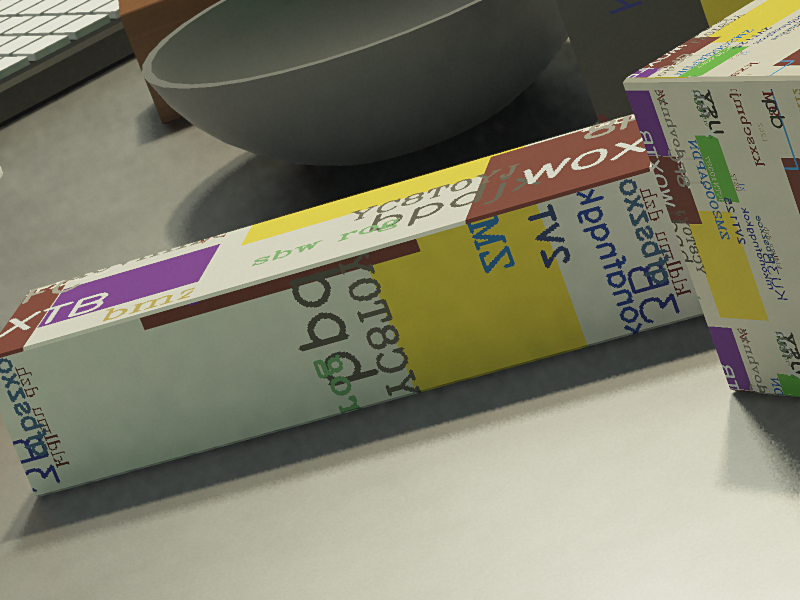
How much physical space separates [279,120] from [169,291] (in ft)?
0.536

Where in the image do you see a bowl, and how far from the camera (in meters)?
[355, 87], 0.959 meters

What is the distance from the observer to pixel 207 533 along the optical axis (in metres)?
0.769

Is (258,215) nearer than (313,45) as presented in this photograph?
Yes

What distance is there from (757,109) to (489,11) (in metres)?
0.280

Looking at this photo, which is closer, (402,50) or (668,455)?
(668,455)

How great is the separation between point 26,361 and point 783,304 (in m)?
0.205

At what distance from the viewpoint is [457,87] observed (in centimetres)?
97.0

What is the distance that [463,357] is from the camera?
800mm

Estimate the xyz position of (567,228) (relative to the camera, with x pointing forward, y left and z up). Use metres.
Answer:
(0.784, -0.039, 0.017)

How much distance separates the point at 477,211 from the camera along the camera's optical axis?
2.595 feet

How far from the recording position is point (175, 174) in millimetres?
1076

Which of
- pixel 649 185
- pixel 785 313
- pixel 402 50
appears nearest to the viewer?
pixel 785 313

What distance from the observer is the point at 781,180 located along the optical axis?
69.0 cm

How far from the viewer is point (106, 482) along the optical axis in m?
0.826

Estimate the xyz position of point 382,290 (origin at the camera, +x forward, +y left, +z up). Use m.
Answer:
(0.797, 0.004, 0.002)

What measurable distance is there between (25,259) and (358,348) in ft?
0.866

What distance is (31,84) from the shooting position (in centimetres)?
122.9
